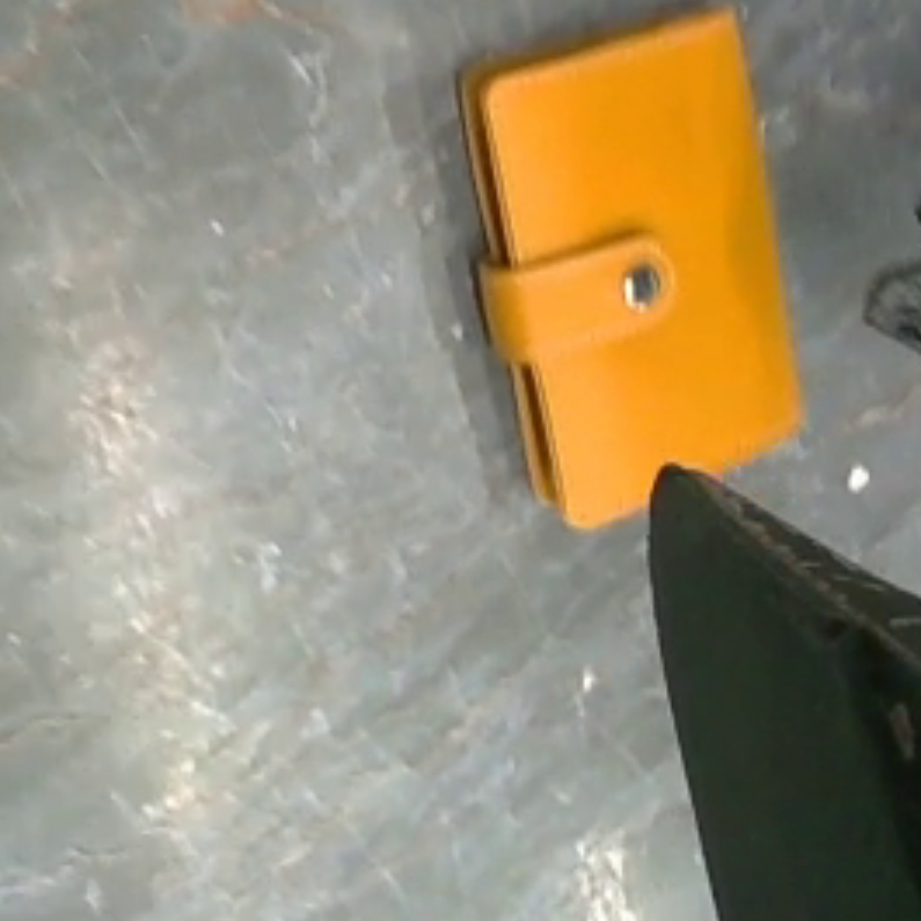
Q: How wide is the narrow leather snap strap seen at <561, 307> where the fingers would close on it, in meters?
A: 0.021 meters
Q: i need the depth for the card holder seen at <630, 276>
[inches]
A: 11.8 inches
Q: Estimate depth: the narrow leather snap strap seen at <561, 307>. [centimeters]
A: 29.4 centimeters
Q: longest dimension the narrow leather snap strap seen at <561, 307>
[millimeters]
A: 43 millimeters
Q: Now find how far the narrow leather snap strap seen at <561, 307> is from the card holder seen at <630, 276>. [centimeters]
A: 1.8 centimeters
